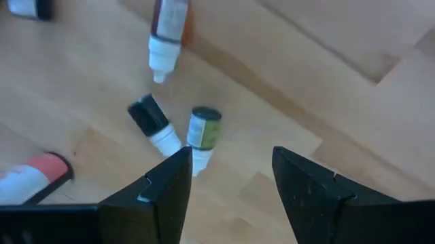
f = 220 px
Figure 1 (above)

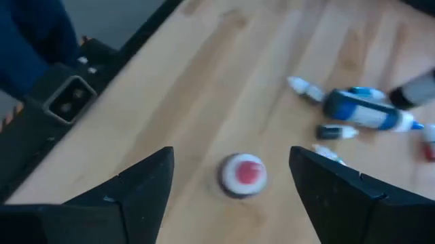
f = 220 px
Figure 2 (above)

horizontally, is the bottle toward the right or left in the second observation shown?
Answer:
right
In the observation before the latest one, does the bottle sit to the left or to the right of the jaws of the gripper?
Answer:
left
